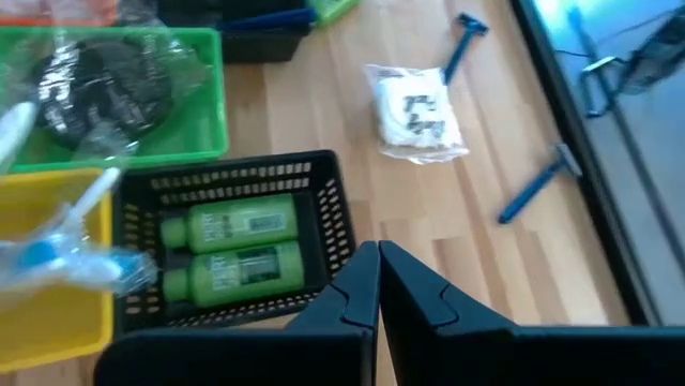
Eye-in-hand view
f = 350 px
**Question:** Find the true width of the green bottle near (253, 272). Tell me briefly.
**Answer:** roughly 1.4 inches

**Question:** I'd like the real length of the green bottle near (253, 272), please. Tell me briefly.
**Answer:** close to 3.9 inches

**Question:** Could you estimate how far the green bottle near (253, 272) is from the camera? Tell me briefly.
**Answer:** 9.9 inches or so.

